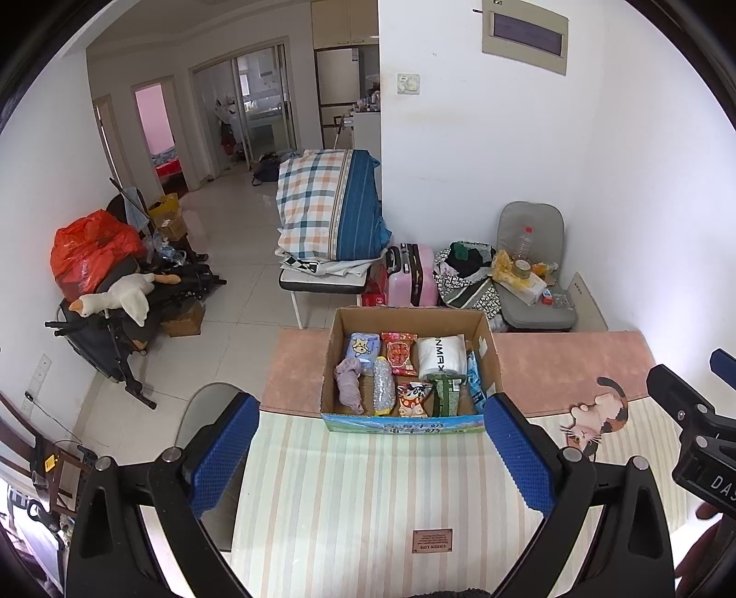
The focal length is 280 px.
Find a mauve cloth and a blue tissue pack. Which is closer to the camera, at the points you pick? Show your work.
Mauve cloth: at (349, 384), depth: about 56.0 cm
Blue tissue pack: at (364, 348), depth: about 64.0 cm
Depths: 56.0 < 64.0
Answer: mauve cloth
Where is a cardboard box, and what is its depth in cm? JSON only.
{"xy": [489, 346], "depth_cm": 57.1}
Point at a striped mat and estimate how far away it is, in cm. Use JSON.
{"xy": [368, 483], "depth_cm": 47.3}
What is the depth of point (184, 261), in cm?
177.2
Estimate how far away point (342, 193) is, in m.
1.211
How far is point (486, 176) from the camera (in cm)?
109.0
